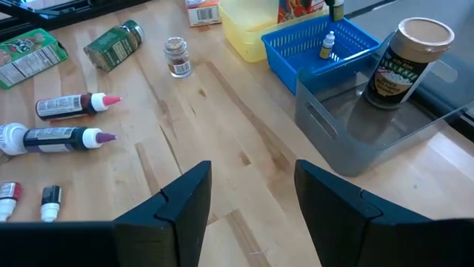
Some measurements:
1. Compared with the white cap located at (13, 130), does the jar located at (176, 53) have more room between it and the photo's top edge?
no
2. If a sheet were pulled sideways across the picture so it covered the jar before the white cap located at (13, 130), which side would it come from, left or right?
right
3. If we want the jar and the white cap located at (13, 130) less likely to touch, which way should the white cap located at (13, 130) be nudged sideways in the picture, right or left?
left
